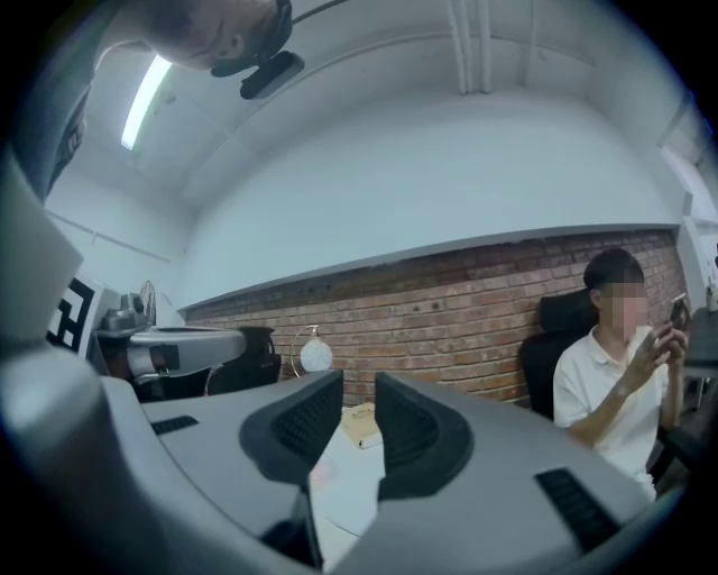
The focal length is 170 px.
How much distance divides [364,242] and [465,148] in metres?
0.77

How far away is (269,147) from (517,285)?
2559 mm

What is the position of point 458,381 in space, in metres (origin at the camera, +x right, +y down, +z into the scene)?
(0.404, 0.380, 0.597)

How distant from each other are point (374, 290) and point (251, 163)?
88.26 inches

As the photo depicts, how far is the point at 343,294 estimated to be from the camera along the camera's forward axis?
34.56 inches

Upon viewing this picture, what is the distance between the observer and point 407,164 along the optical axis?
76.4cm

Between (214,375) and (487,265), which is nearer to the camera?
(214,375)

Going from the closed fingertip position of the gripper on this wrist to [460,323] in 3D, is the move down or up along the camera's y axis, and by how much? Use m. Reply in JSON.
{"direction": "down", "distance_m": 0.091}

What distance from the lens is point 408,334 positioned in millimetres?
718

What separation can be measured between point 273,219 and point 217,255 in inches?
32.70

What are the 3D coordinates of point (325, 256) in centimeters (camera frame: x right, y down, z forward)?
(-17.0, -16.1, 80.4)

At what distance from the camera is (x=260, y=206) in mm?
1177

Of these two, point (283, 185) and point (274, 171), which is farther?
point (274, 171)

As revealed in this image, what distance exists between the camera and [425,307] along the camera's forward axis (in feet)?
2.35

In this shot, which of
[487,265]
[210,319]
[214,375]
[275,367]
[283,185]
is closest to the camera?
[214,375]

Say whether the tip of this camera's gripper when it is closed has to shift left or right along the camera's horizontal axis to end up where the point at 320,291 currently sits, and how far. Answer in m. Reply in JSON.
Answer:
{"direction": "left", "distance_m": 0.222}

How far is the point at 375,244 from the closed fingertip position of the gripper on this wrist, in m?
0.67

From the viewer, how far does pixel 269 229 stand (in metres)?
1.04

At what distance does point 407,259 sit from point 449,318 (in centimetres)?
32.9

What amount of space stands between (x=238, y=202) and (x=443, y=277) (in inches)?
76.86

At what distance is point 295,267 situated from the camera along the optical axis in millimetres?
863

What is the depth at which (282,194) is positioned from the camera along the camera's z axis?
1094 mm

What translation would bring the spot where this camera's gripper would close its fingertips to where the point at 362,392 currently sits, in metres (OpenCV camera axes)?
(0.017, 0.431, 0.621)

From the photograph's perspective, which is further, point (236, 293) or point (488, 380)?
point (236, 293)

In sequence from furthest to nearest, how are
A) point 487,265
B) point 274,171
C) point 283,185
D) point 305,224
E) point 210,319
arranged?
point 210,319 → point 274,171 → point 283,185 → point 305,224 → point 487,265

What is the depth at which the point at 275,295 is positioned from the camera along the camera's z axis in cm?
106.8

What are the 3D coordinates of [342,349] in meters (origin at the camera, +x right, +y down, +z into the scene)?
(-0.090, 0.299, 0.814)
